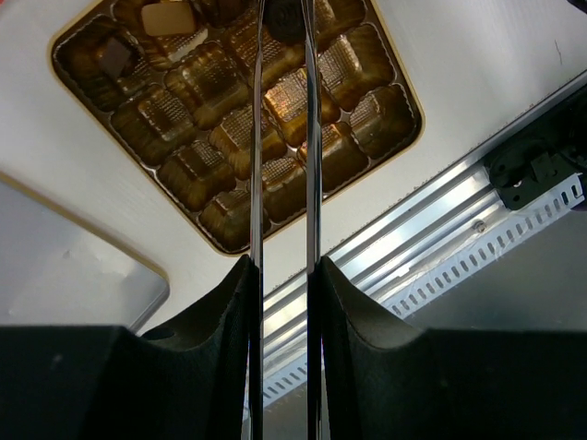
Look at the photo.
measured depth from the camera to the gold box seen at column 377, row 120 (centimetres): 27.7
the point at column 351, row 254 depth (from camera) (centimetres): 36.1
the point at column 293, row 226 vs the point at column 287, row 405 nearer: point at column 293, row 226
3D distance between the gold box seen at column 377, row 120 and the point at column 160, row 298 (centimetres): 25.6
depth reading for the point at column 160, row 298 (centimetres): 34.9
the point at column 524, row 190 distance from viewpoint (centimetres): 34.2
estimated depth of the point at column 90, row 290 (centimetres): 33.8
